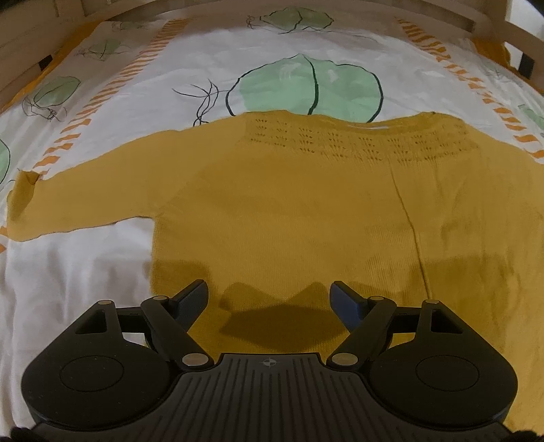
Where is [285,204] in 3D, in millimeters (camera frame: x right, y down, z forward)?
(14, -20, 210)

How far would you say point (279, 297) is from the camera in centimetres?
16.5

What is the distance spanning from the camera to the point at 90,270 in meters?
0.185

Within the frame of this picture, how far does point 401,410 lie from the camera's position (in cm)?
3.9

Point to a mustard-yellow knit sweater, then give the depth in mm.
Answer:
(306, 211), 205 mm

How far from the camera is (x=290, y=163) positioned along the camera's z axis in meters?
0.241

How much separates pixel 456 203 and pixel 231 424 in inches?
9.83

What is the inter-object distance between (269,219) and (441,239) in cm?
14.7

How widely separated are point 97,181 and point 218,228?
0.184 metres

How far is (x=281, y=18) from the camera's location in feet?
2.041

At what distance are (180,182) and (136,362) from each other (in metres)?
0.203

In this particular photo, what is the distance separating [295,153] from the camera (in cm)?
24.9

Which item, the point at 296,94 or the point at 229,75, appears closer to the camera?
the point at 296,94

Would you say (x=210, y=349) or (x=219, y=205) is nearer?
(x=210, y=349)

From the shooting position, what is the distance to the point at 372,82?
0.338 m

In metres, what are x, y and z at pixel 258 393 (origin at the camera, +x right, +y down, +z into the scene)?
(-0.002, 0.038, 0.049)

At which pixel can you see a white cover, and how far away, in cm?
(102, 112), 37.1 cm

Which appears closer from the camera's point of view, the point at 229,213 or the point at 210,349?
the point at 210,349

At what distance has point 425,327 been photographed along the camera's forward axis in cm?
6.9
